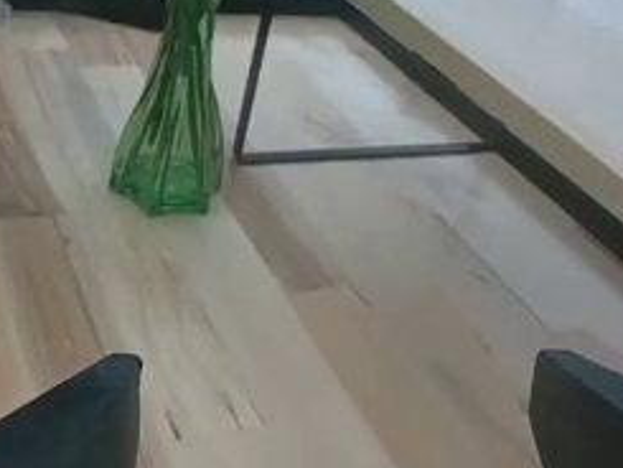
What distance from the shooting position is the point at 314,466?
1.084ft

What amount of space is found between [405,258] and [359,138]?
0.463 ft

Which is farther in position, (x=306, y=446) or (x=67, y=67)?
(x=67, y=67)

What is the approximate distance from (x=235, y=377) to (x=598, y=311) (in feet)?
0.72

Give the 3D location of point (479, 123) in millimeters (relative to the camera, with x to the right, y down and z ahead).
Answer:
(125, -83, 632)

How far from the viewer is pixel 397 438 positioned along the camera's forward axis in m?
0.35

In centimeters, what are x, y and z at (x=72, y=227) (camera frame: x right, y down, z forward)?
(-12.6, -0.3, 42.7)

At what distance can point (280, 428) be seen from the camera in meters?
0.34

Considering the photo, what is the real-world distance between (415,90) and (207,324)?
14.01 inches

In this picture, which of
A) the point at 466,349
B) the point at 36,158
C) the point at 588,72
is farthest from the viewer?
the point at 36,158

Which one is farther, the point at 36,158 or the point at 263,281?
the point at 36,158

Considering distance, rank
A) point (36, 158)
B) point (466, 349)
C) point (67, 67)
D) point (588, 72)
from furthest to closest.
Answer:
1. point (67, 67)
2. point (36, 158)
3. point (466, 349)
4. point (588, 72)

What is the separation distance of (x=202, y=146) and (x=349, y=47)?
12.46 inches

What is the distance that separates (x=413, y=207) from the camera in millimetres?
521

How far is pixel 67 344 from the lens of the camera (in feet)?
1.17

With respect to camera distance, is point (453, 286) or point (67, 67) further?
point (67, 67)

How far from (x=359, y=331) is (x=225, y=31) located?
377 millimetres

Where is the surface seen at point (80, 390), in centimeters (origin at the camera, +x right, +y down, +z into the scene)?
(-2.6, 1.7, 8.9)

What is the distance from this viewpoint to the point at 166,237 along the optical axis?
436mm

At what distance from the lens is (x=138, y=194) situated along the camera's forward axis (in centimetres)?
45.4

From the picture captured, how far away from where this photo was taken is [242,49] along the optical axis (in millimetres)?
674

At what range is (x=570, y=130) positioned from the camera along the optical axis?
0.930ft

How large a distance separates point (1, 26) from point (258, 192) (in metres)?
0.27
